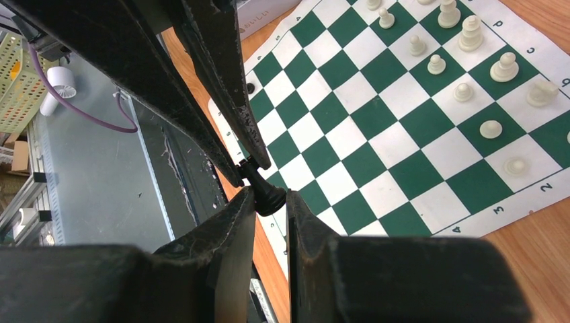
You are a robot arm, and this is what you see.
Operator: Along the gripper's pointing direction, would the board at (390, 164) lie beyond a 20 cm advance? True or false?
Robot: false
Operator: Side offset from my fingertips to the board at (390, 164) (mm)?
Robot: 117 mm right
